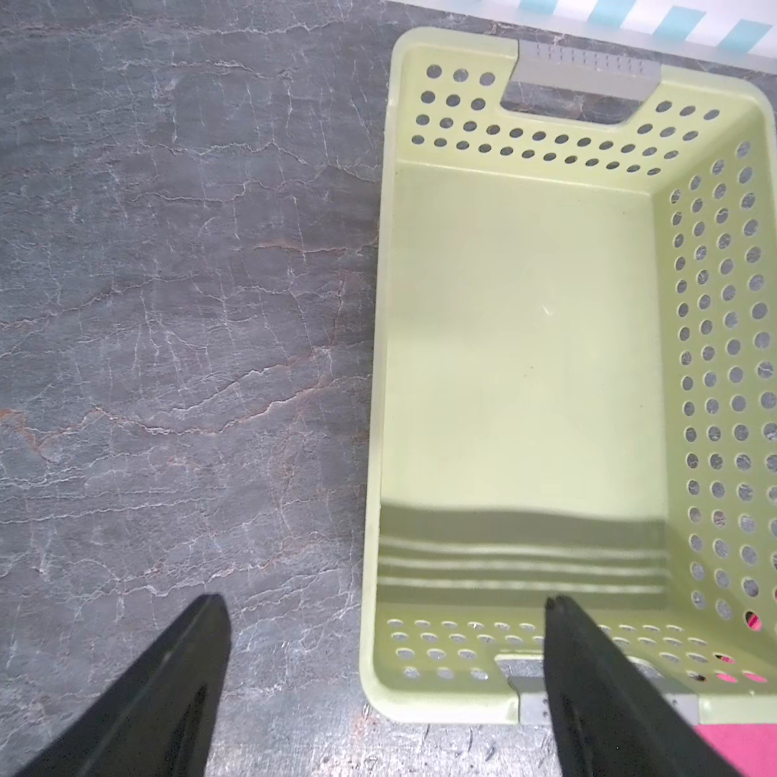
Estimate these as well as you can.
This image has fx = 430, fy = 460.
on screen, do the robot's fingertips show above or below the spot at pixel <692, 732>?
above
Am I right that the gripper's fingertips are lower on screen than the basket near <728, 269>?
yes
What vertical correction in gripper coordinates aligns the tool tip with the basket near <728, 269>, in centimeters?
2.5 cm up
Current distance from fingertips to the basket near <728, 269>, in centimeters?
28.7 cm
